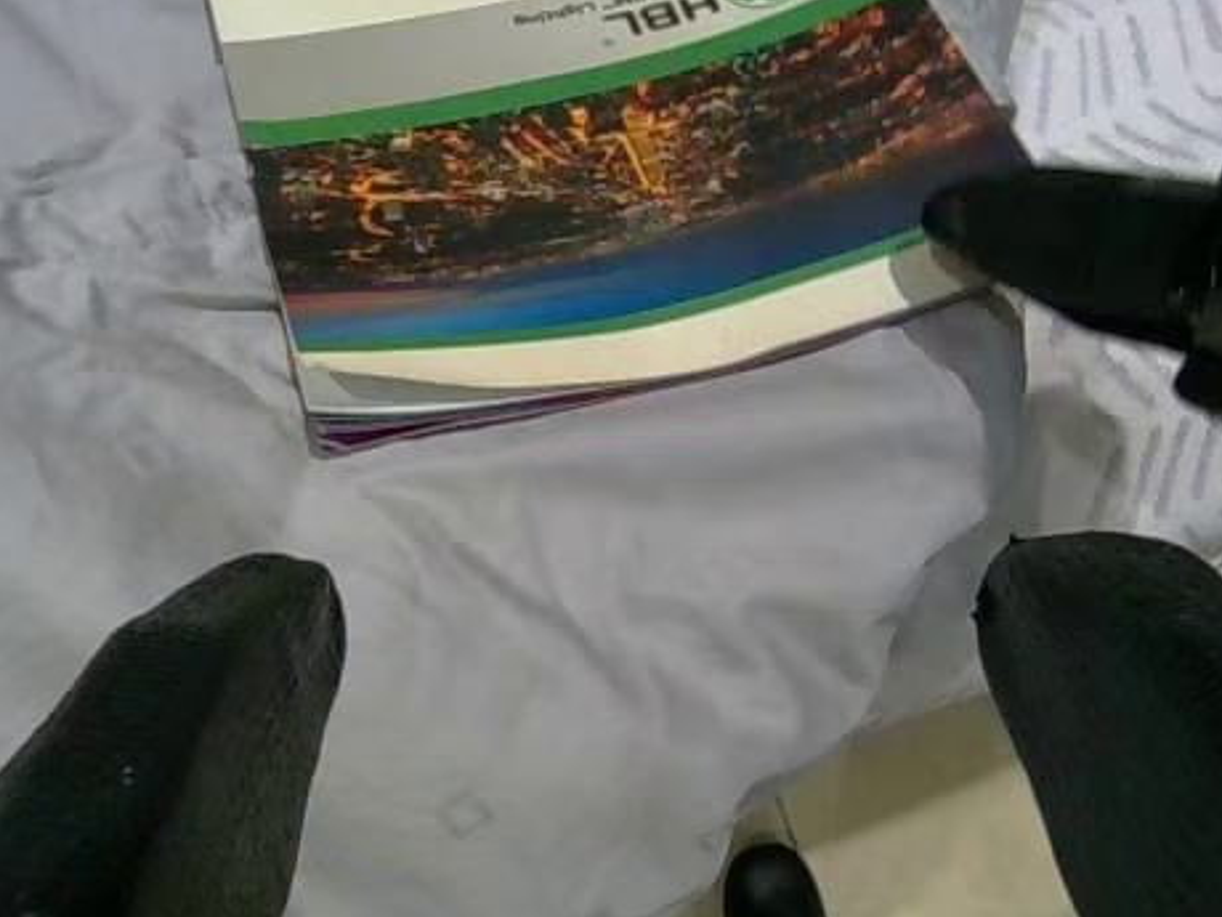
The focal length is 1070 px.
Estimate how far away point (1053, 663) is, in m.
0.088
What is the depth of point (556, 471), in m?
0.255
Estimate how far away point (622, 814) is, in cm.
24.8
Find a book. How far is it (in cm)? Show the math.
Pixel: (604, 128)
Edges: (251, 162), (934, 13)
Apparent span = √((934 - 251)² + (162 - 13)²) = 699 px
Actual span ≈ 19.9 cm
Distance from the camera = focal length × actual span / apparent span = 1070 × 19.9 / 699 = 30.5 cm
